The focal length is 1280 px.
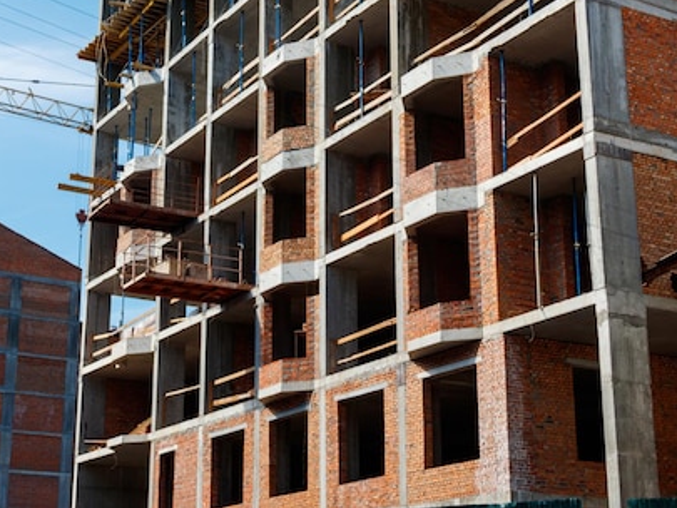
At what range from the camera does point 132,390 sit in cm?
4037

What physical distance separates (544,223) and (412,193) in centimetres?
279

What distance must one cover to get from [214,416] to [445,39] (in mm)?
10958

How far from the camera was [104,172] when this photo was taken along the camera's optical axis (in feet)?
141

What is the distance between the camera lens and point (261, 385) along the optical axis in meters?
29.4

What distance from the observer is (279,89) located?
3258 cm

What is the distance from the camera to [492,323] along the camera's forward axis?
23234 mm

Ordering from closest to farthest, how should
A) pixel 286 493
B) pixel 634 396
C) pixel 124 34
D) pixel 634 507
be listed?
pixel 634 507, pixel 634 396, pixel 286 493, pixel 124 34

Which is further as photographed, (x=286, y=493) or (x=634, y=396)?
(x=286, y=493)

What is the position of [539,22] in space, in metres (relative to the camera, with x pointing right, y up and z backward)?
(3.63, 4.19, -23.23)

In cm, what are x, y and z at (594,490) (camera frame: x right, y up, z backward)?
(452, -418, -2298)

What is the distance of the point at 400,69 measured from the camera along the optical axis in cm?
2688

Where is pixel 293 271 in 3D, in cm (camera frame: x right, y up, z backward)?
(-103, -40, -2927)

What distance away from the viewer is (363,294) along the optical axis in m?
31.1

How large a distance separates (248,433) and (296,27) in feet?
33.6

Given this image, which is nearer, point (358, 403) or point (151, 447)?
point (358, 403)

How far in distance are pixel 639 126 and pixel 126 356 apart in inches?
745

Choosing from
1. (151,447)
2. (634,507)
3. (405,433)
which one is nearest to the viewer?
(634,507)

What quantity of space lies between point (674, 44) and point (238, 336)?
15.0 meters

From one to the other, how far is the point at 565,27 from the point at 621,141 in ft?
9.00

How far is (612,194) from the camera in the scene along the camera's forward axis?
21457mm

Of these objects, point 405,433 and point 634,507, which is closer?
point 634,507

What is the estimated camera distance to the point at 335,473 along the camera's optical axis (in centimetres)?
2690
